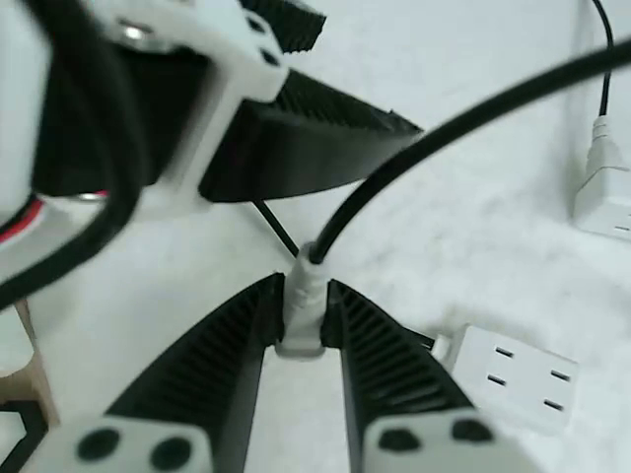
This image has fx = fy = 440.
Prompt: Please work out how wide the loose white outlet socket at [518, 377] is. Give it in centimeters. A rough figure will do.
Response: About 3 cm across.

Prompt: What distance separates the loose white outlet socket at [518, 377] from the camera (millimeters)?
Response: Maybe 182 mm.

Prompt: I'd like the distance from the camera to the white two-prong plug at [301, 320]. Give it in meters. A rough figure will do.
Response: It's roughly 0.13 m from the lens.

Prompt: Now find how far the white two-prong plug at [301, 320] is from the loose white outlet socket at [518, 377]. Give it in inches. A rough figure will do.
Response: roughly 4 in

